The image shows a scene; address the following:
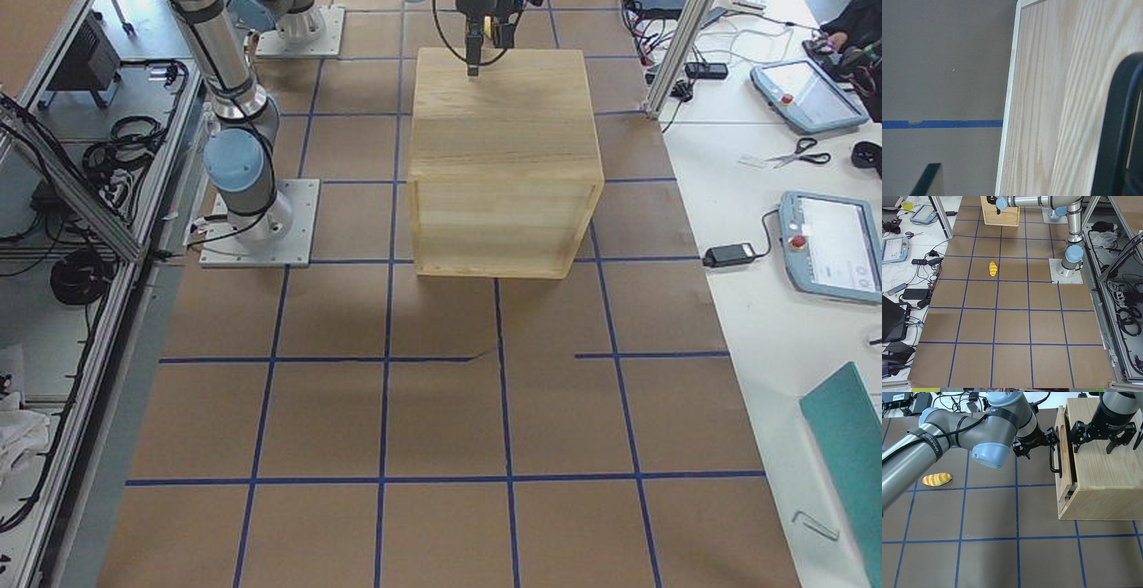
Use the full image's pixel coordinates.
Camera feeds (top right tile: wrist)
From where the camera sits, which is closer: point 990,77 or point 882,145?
point 882,145

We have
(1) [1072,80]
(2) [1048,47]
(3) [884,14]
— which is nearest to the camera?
(1) [1072,80]

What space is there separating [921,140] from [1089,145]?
0.712ft

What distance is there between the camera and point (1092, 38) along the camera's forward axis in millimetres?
210

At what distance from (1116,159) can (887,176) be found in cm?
29.1

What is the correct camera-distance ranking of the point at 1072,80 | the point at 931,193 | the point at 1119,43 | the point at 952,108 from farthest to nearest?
1. the point at 952,108
2. the point at 1072,80
3. the point at 1119,43
4. the point at 931,193

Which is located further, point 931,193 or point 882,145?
point 882,145

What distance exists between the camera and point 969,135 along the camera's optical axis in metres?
0.360

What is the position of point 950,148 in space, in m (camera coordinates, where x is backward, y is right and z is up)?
(-0.352, -0.081, -0.066)

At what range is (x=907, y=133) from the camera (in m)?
0.328

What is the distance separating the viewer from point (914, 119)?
32.9cm

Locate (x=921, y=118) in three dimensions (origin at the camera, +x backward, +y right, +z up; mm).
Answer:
(-332, -112, -26)

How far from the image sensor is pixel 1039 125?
0.286 metres

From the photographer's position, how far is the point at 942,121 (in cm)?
34.3

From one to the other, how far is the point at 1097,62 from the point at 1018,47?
15.6cm

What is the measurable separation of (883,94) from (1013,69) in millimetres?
161

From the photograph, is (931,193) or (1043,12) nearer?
(931,193)

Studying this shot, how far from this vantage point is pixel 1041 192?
0.892 ft

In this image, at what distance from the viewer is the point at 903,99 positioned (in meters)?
0.320

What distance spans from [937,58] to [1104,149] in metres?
0.250

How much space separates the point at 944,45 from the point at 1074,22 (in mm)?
167

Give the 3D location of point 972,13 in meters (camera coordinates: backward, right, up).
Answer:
(-0.338, -0.050, 0.105)

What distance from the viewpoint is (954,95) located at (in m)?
0.344
